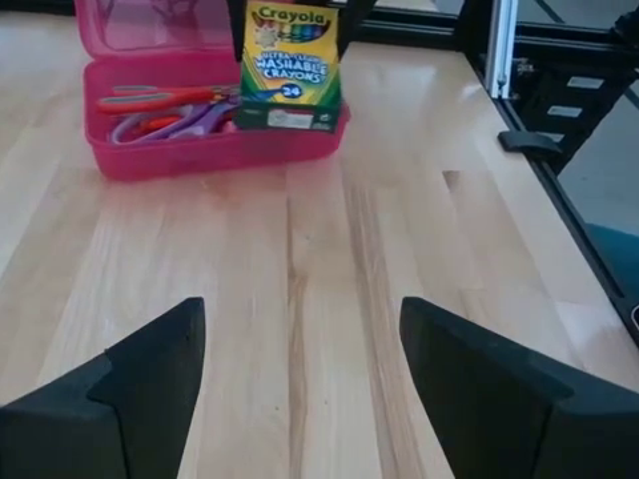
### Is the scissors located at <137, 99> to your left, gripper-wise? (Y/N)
Y

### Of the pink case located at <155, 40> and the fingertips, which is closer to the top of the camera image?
the pink case located at <155, 40>

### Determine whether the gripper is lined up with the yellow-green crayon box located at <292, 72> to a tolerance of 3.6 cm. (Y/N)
N

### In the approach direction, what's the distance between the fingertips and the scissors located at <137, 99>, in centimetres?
28.6

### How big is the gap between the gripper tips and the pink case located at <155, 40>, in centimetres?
40.3

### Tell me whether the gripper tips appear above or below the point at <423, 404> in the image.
above

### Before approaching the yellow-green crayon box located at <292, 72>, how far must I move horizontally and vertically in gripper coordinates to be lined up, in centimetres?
0.7 right and 6.5 up

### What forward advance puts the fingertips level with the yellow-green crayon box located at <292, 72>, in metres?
0.225

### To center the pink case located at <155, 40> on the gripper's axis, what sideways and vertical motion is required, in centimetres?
12.3 left and 10.0 up

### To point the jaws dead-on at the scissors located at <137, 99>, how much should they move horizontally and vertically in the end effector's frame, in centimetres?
12.1 left and 4.6 up

